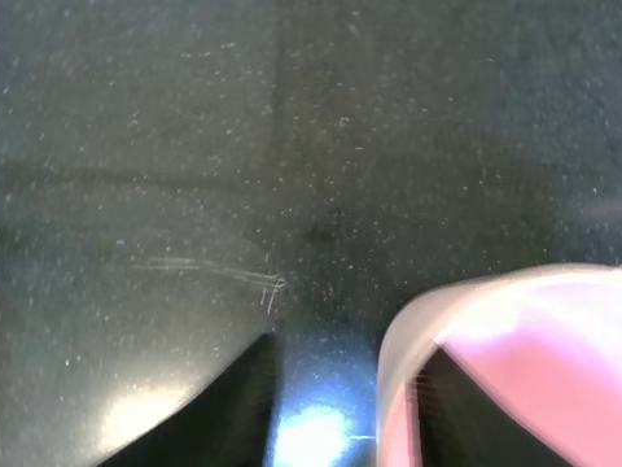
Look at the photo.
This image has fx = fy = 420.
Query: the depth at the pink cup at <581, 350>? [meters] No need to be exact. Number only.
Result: 0.14
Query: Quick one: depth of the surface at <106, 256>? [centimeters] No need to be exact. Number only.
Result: 15
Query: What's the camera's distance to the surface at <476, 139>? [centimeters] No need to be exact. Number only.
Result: 16
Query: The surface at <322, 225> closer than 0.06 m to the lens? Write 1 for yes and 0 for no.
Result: 0
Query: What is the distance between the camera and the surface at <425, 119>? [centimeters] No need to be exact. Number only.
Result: 16
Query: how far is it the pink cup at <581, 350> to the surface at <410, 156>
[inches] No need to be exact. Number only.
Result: 4
